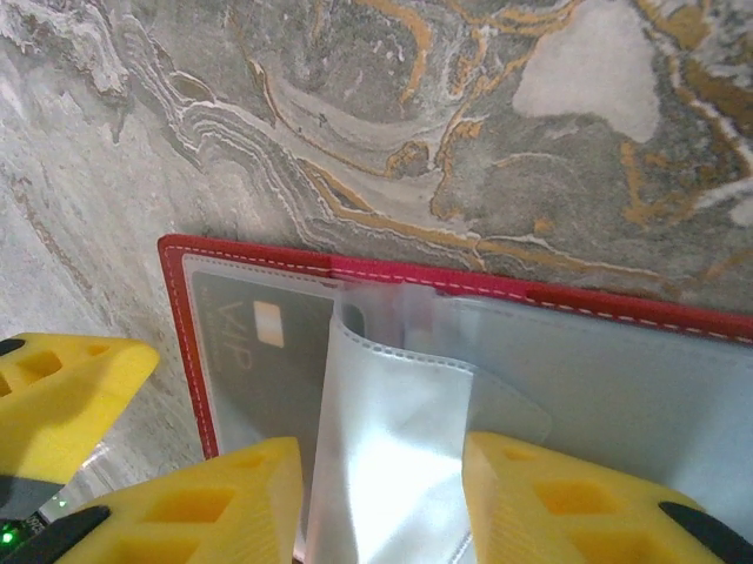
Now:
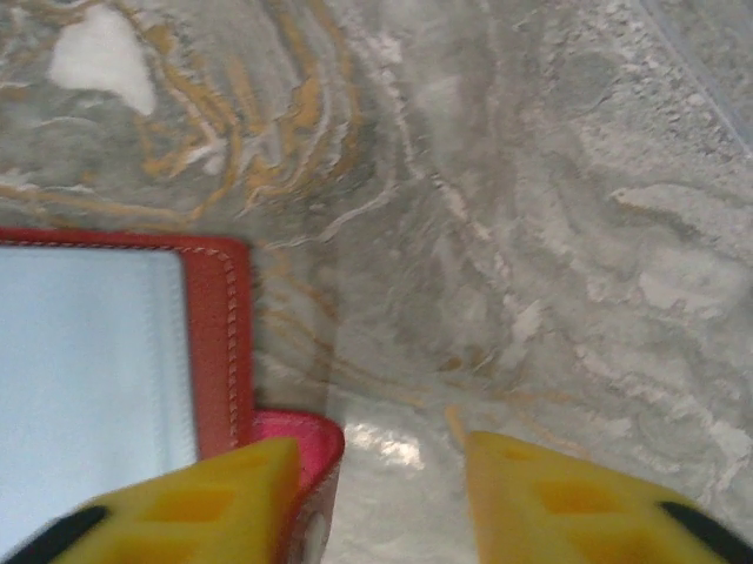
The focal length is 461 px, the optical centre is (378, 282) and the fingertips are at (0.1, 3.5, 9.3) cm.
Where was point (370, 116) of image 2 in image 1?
out of view
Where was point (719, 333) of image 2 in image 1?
out of view
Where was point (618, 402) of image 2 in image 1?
out of view
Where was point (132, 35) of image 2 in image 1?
[637, 31]
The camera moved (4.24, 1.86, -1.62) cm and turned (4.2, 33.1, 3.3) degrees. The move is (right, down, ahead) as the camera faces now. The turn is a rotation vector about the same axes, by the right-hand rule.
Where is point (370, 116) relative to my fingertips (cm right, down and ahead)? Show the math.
Same point in image 1: out of view, so can't triangulate
Depth ~ 9.4 cm
Right of the camera = (x - centre x) * depth / focal length = (370 - 378) * 9.4 / 461 = -0.2 cm
Down from the camera = (y - centre y) * depth / focal length = (116 - 282) * 9.4 / 461 = -3.4 cm
From the fingertips = (right, down, depth) - fingertips = (-0.2, -3.4, 9.4) - (0.1, 3.5, 9.3) = (-0.3, -6.9, 0.1) cm
Between the fingers? no
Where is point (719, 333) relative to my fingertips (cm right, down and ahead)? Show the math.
Same point in image 1: out of view, so can't triangulate
Depth ~ 10.5 cm
Right of the camera = (x - centre x) * depth / focal length = (719 - 378) * 10.5 / 461 = 7.8 cm
Down from the camera = (y - centre y) * depth / focal length = (333 - 282) * 10.5 / 461 = 1.2 cm
From the fingertips = (right, down, depth) - fingertips = (7.8, 1.2, 10.5) - (0.1, 3.5, 9.3) = (7.7, -2.3, 1.2) cm
Between the fingers? no
